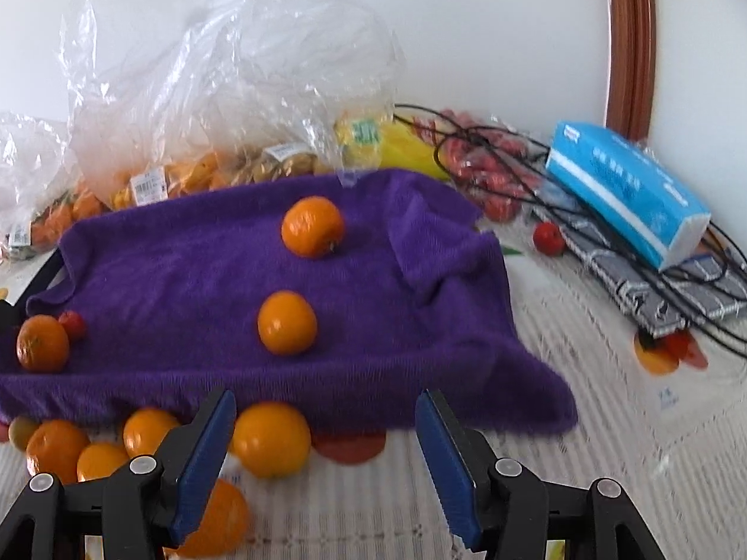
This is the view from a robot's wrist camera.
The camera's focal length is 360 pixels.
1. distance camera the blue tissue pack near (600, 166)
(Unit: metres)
I'd estimate 0.227 metres.
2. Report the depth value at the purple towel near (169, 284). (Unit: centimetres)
It's roughly 25.9 centimetres from the lens.
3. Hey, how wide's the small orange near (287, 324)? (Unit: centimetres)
Best guess: 3.2 centimetres.
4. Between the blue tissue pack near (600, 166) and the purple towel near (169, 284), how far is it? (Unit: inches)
I get 14.4 inches.
